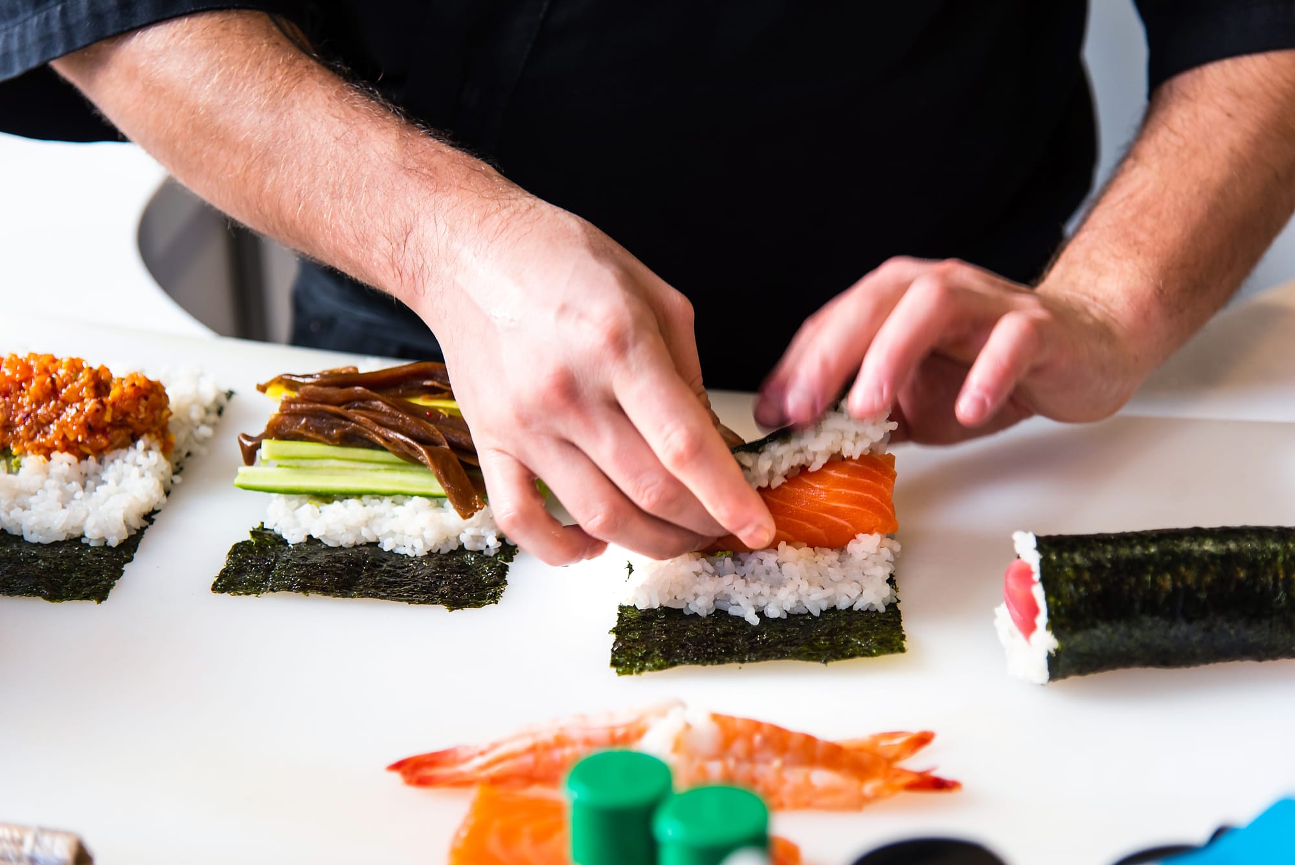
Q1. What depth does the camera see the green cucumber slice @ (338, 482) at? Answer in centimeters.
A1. 66.0

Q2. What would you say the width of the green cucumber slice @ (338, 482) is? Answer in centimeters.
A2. 1.0

